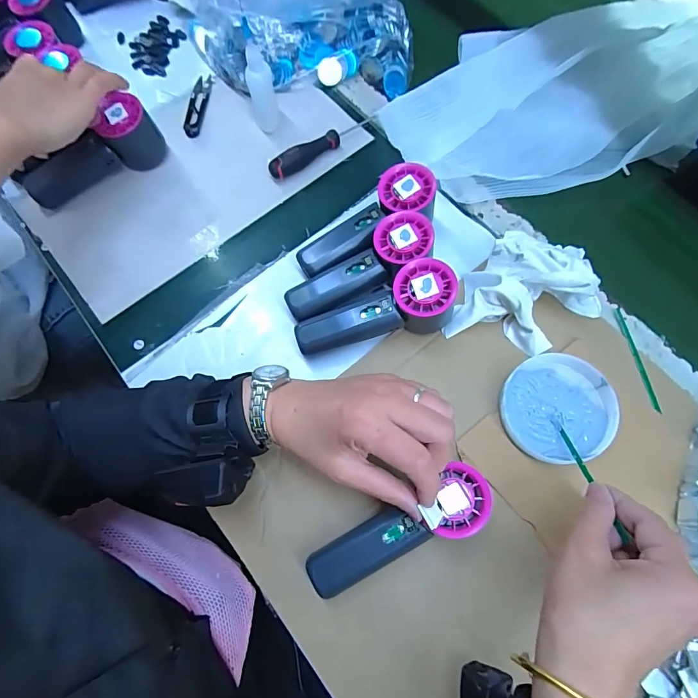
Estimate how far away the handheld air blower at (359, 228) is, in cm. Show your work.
Edge pixels: (296, 255), (437, 186)
Real size ≈ 16.2 cm
Size in the image = √((437 − 296)² + (255 − 186)²) = 157 px
Focal length ≈ 390 px
Depth = focal length × real size ÷ size in the image = 390 × 16.2 ÷ 157 = 40.2 cm
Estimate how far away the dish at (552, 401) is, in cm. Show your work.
Edge pixels: (499, 408), (619, 408)
Real size ≈ 11.1 cm
Size in the image = 619 − 499 = 120 px
Depth = focal length × real size ÷ size in the image = 390 × 11.1 ÷ 120 = 36.1 cm
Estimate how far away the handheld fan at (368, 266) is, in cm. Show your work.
Edge pixels: (288, 308), (432, 223)
Real size ≈ 16.7 cm
Size in the image = √((432 − 288)² + (308 − 223)²) = 167 px
Depth = focal length × real size ÷ size in the image = 390 × 16.7 ÷ 167 = 39.0 cm
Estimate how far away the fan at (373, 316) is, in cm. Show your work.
Edge pixels: (302, 354), (456, 276)
Real size ≈ 16.5 cm
Size in the image = √((456 − 302)² + (354 − 276)²) = 173 px
Depth = focal length × real size ÷ size in the image = 390 × 16.5 ÷ 173 = 37.2 cm
